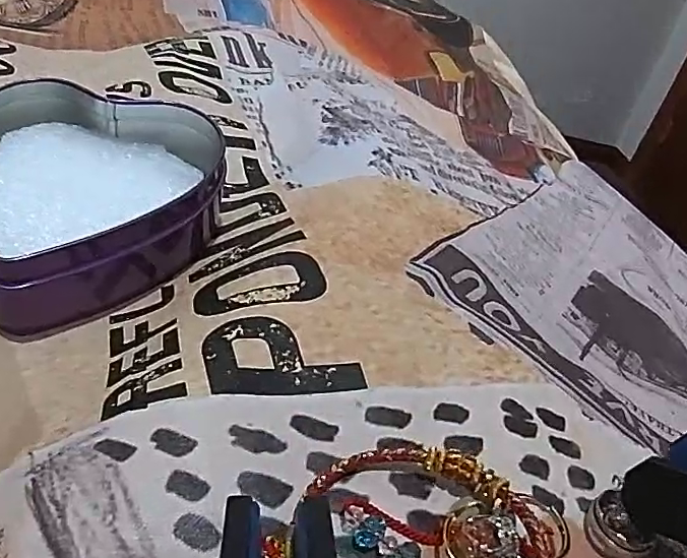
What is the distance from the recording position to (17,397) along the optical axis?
0.164 m

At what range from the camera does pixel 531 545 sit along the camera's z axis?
0.137 m

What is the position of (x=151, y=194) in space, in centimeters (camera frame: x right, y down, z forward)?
(-6.6, -3.0, 21.0)

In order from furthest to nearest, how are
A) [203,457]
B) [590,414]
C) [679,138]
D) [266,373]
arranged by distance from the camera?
[679,138] > [590,414] > [266,373] > [203,457]

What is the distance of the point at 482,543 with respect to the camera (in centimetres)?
13.5

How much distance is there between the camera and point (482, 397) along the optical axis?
6.93 inches

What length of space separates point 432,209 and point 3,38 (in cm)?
32.6

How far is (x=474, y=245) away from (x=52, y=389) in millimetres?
173

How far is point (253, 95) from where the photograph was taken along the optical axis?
34.5cm

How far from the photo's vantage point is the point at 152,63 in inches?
12.75

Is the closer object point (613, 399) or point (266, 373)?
point (266, 373)

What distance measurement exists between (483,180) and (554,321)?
116 millimetres

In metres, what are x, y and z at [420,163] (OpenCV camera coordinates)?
(0.037, -0.056, 0.299)

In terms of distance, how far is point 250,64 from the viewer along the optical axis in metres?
0.383

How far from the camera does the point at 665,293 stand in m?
0.321

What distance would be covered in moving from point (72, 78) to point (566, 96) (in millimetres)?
1936

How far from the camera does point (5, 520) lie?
4.71 inches

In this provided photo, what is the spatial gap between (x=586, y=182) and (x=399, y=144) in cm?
15.5

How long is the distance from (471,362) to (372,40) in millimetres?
502

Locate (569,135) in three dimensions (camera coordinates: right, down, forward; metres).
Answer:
(0.804, -0.521, 2.086)

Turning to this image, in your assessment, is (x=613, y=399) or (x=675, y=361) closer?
(x=613, y=399)

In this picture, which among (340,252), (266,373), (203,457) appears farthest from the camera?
(340,252)

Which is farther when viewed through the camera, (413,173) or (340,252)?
(413,173)
